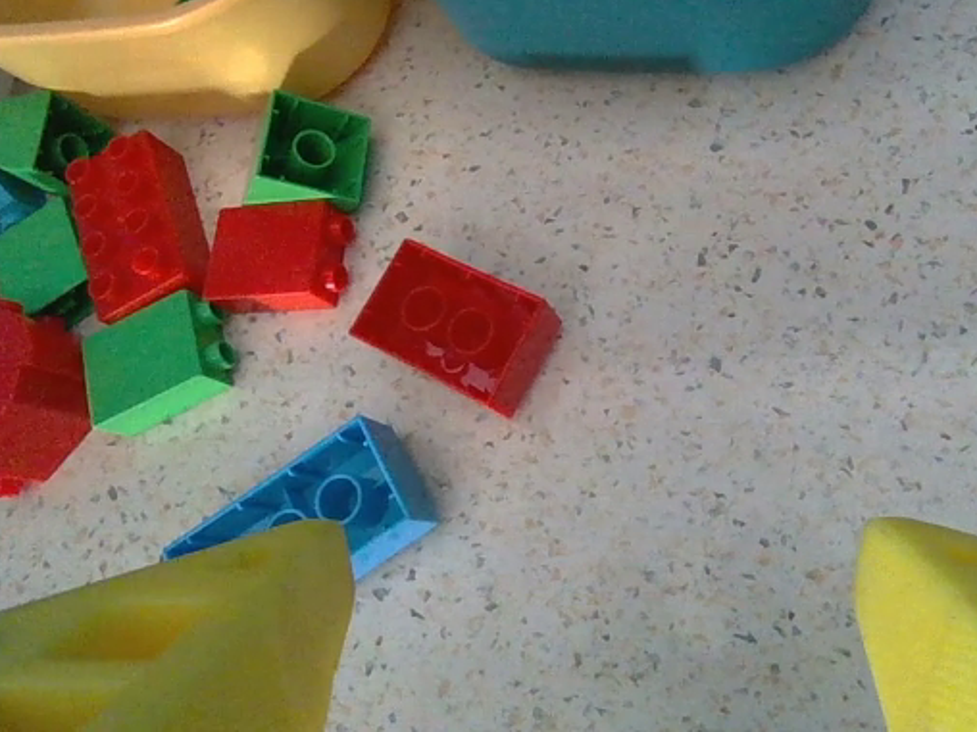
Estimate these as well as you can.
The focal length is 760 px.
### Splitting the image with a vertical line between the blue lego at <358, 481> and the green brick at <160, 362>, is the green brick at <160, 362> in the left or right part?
Left.

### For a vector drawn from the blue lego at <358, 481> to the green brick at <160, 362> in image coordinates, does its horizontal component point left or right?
Left.

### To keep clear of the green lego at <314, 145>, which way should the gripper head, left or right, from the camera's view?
Right.

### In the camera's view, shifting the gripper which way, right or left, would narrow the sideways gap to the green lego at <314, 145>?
Left.

